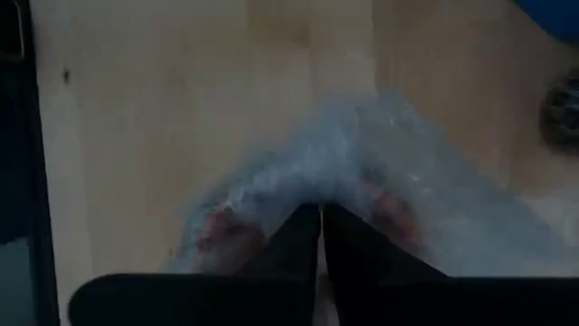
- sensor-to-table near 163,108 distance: 20.4 cm
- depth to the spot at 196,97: 20.2 cm
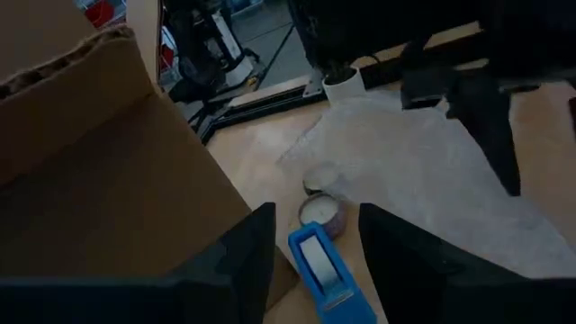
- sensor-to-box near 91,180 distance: 20.1 cm
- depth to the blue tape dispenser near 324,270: 29.1 cm
